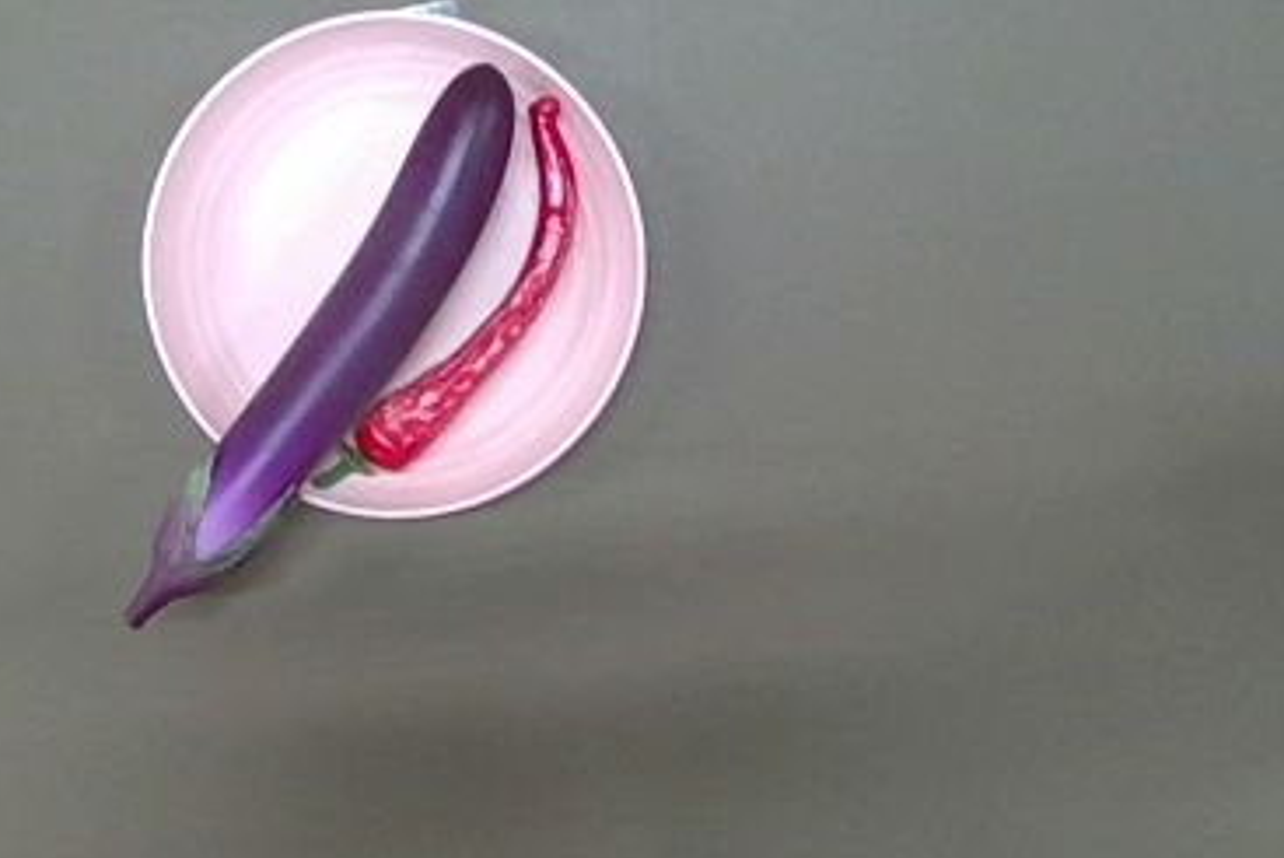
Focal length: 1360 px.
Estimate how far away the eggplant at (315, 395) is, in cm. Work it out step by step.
True span ≈ 22.7 cm
Opposite edges: (191, 591), (509, 92)
Span in pixels = √((509 − 191)² + (591 − 92)²) = 592 px
Depth = focal length × true span ÷ span in pixels = 1360 × 22.7 ÷ 592 = 52.1 cm
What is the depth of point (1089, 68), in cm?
53.5
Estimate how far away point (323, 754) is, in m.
0.574
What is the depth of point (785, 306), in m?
0.550
